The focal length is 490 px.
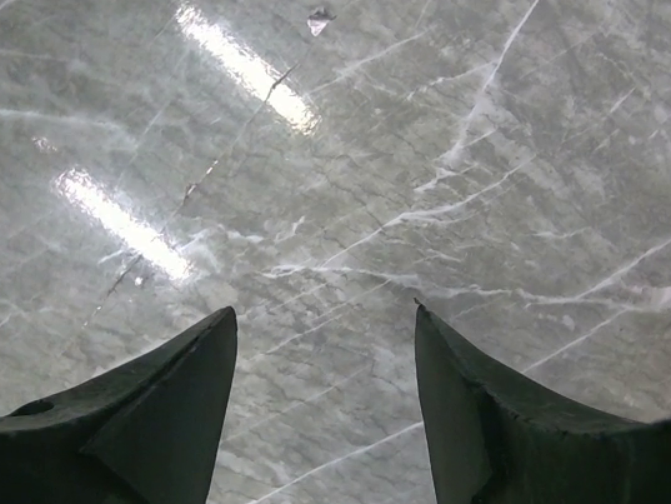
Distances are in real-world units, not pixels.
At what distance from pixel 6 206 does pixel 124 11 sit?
11.7 centimetres

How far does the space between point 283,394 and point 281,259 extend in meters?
0.075

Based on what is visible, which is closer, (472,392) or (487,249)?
(472,392)

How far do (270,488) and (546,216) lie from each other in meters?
0.213

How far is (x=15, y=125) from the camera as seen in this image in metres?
0.250

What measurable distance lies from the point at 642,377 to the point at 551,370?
0.052 m

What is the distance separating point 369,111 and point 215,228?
0.099 metres

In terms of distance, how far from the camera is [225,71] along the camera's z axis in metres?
0.247

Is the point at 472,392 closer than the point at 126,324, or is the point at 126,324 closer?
the point at 472,392

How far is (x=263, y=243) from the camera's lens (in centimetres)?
25.8

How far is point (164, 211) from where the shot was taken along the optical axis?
0.256 metres

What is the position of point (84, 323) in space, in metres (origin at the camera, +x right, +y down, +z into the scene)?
(-0.135, 0.038, 0.263)

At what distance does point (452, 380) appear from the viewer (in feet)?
0.317

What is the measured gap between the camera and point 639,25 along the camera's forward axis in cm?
24.4

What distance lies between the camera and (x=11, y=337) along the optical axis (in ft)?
0.866

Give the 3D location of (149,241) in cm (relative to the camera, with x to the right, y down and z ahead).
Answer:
(-9.7, -0.5, 25.8)

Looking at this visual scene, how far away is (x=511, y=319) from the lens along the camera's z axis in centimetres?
26.3

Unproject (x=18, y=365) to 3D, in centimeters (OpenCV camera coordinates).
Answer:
(-17.3, 6.2, 26.6)

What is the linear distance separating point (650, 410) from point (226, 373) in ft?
0.825

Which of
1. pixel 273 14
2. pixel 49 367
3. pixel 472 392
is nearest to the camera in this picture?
pixel 472 392

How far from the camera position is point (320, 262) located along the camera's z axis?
0.849 ft

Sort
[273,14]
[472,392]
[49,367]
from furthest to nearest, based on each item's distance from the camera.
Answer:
[49,367] > [273,14] > [472,392]
